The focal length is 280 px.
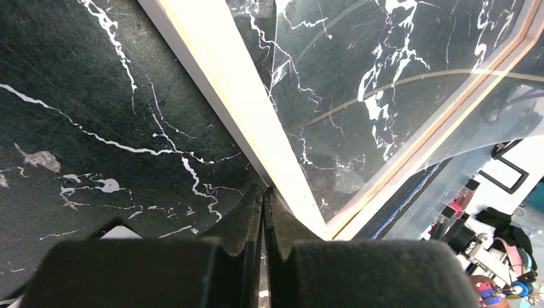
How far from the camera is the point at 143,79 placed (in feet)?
0.287

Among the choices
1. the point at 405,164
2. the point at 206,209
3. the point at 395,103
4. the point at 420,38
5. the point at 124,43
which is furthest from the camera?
the point at 405,164

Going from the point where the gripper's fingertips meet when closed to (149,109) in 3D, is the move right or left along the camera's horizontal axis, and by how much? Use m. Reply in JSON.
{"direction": "left", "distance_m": 0.038}

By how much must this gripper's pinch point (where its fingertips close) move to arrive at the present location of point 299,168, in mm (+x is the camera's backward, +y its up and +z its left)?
(-9, 11, -21)

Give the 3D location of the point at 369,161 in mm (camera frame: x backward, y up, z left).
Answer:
(-238, -4, -89)

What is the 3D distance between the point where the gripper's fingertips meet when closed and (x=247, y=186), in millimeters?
8

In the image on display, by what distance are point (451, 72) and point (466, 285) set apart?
280mm

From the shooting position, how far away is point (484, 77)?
1.006 feet

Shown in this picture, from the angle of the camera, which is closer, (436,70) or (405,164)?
(436,70)

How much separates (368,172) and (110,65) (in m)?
0.222

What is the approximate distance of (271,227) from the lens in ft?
0.288

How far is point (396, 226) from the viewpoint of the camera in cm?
46.0

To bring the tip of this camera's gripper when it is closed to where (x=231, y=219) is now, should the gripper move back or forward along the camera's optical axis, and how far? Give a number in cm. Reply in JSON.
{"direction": "back", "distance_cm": 5.4}

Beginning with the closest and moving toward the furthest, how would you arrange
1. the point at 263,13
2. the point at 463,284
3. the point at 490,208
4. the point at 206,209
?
the point at 463,284 → the point at 263,13 → the point at 206,209 → the point at 490,208

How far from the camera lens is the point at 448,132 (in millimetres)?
294

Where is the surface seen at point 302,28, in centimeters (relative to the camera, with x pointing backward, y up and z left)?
(-11.6, 5.4, -1.5)

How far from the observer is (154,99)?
93mm

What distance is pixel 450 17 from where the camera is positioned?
0.635 feet

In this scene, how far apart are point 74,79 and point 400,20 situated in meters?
0.164

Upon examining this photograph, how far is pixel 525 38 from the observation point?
1.044ft

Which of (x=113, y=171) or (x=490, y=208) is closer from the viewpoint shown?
(x=113, y=171)

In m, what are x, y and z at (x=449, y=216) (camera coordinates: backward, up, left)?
(-0.780, -0.170, -0.519)

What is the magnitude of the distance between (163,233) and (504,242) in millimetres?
2380

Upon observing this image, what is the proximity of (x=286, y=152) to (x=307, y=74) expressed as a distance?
0.040 meters

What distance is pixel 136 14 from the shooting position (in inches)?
3.05

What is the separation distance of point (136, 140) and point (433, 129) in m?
0.289

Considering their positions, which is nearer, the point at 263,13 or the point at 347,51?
the point at 263,13
